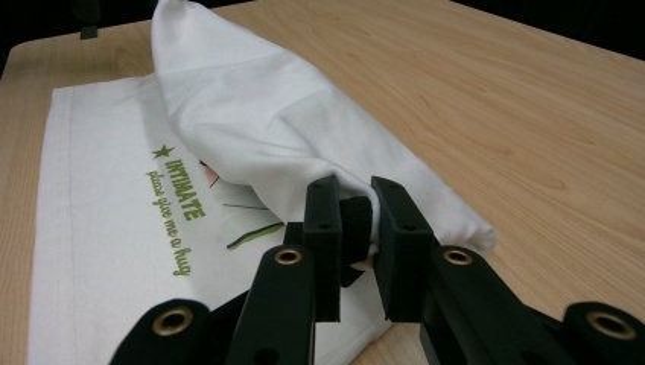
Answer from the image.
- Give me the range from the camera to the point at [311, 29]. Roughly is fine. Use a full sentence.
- The camera sees the point at [311, 29] at a depth of 44 centimeters.
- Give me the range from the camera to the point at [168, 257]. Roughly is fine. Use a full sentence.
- The camera sees the point at [168, 257] at a depth of 18 centimeters.
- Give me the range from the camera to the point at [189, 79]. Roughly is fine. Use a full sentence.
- The camera sees the point at [189, 79] at a depth of 21 centimeters.
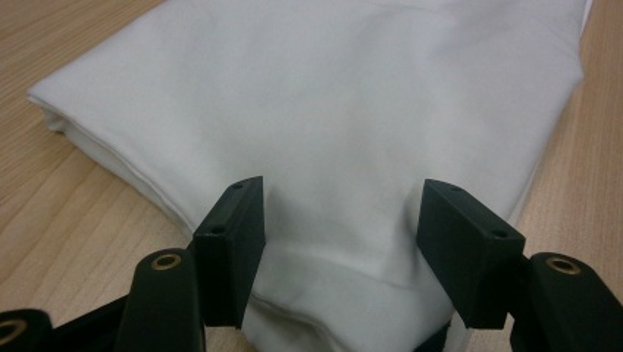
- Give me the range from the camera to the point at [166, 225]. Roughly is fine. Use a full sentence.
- The camera sees the point at [166, 225] at a depth of 10 centimeters.
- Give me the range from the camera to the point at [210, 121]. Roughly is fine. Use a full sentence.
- The camera sees the point at [210, 121] at a depth of 12 centimeters.
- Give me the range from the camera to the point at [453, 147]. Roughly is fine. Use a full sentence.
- The camera sees the point at [453, 147] at a depth of 11 centimeters.
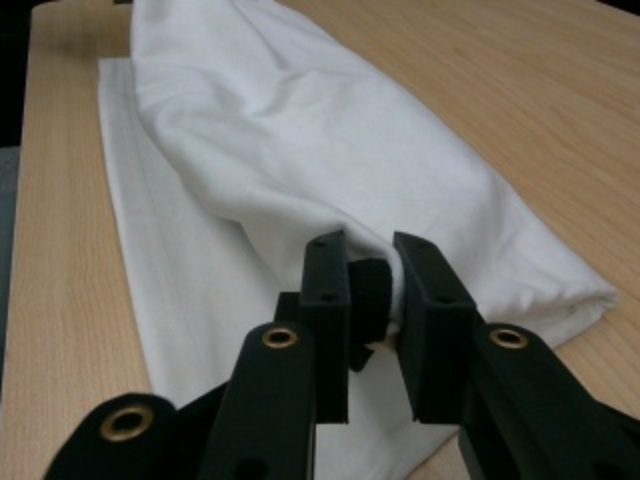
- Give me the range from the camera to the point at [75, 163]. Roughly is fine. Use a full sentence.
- The camera sees the point at [75, 163] at a depth of 26 centimeters.
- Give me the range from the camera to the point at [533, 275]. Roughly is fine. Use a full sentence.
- The camera sees the point at [533, 275] at a depth of 17 centimeters.
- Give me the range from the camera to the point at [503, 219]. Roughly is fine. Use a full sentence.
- The camera sees the point at [503, 219] at a depth of 18 centimeters.
